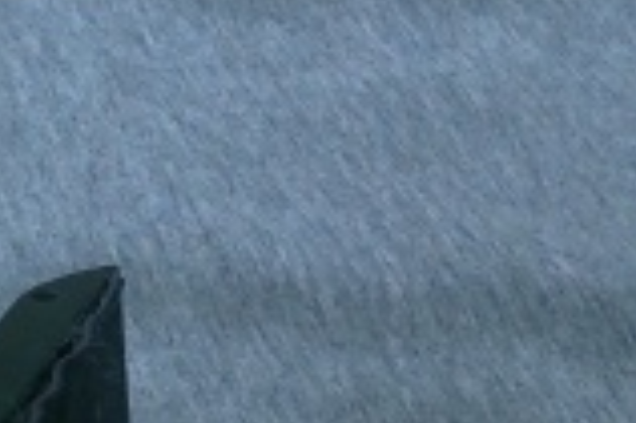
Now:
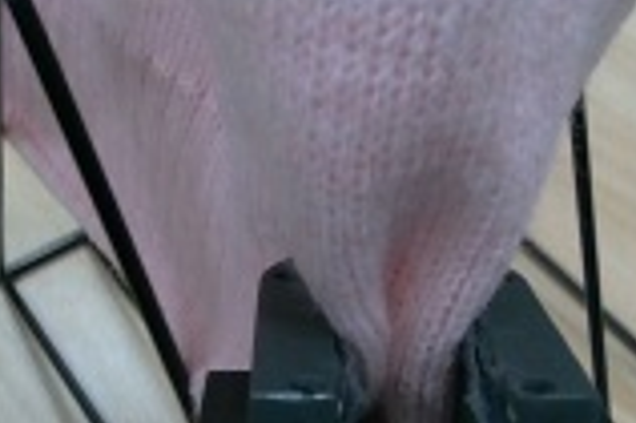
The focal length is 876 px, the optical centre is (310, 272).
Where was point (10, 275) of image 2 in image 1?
out of view
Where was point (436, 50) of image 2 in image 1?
out of view
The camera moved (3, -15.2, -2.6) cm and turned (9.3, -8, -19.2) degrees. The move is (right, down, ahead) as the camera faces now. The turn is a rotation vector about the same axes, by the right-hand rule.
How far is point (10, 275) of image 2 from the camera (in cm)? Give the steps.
Match in image 1: out of view, so can't triangulate
Estimated depth ≈ 29.3 cm
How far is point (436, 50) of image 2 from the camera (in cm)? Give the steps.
Match in image 1: out of view, so can't triangulate
Estimated depth ≈ 7.8 cm
